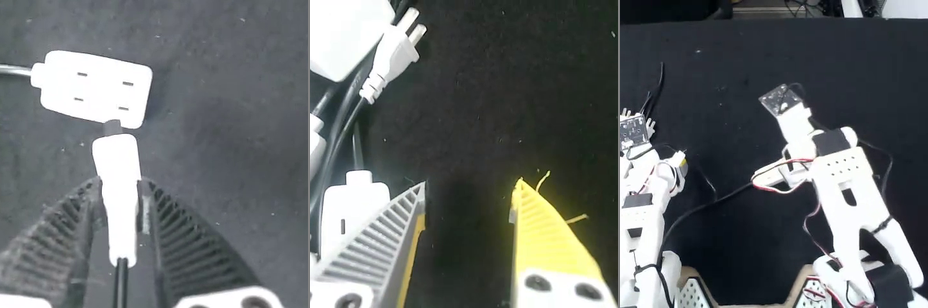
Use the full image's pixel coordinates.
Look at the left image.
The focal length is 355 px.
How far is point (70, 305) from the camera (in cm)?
8.3
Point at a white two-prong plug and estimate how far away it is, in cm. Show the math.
Position in the image: (118, 164)
Endpoints: (113, 135), (128, 258)
Size in the image = √((128 − 113)² + (258 − 135)²) = 124 px
Physical size ≈ 4.3 cm
Depth = focal length × physical size / size in the image = 355 × 4.3 / 124 = 12.3 cm
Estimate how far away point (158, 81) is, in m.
0.184
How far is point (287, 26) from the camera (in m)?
0.179
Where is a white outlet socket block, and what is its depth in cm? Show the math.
Position in the image: (96, 88)
Endpoints: (31, 74), (147, 99)
Size in the image = √((147 − 31)² + (99 − 74)²) = 119 px
Physical size ≈ 5.8 cm
Depth = focal length × physical size / size in the image = 355 × 5.8 / 119 = 17.3 cm
